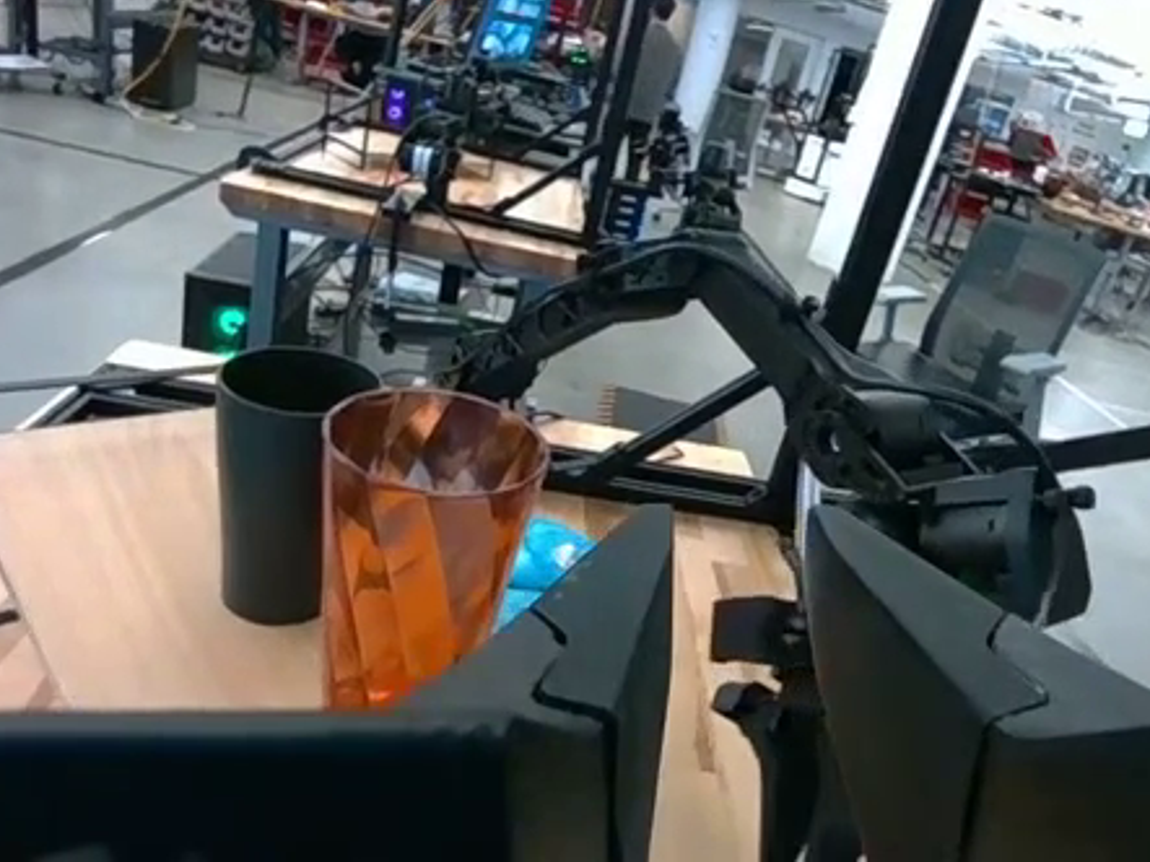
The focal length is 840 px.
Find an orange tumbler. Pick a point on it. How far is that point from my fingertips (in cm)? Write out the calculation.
Where the fingertips would meet: pixel (753, 548), depth ≈ 11.0 cm
Orange tumbler: pixel (437, 458), depth ≈ 37.9 cm
Forward = object depth - fingertip depth = 37.9 - 11.0 = 26.9 cm
Right of the fingertips ≈ -11.7 cm
Down from the fingertips ≈ 0.6 cm
Total distance = √(forward² + right² + down²) = √(26.9² + (-11.7)² + 0.6²) = 29.3 cm
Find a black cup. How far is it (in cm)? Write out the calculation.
Pixel: (286, 382)
Opposite edges: (237, 614), (306, 348)
Apparent size = √((306 - 237)² + (614 - 348)²) = 275 px
True size ≈ 14.3 cm
Distance from the camera = focal length × true size / apparent size = 840 × 14.3 / 275 = 43.7 cm
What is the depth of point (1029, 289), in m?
2.732
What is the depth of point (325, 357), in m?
0.446
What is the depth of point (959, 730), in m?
0.063
